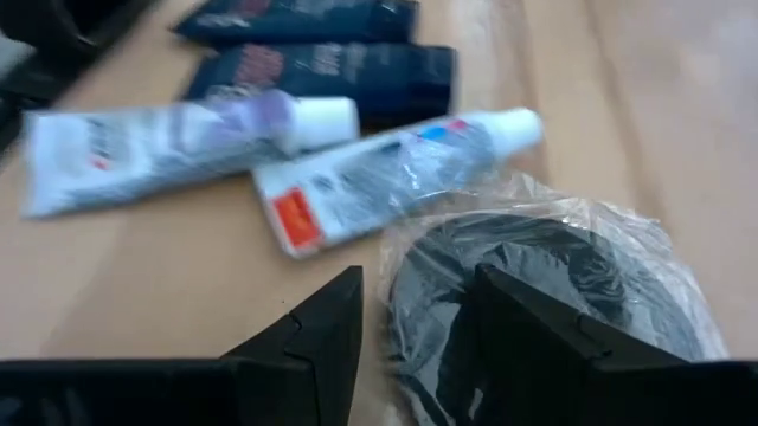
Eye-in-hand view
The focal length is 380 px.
- To reach the navy shave-butter tube seen at (396, 77) starting at the small white tube seen at (109, 157), which would be the wrong way to move in the image, right or left?
- left
- Trimming a strip off just one side edge, which side, left or right, would you crop to cut out the small white tube seen at (109, 157) but keep the navy shave-butter tube seen at (396, 77)?
- left
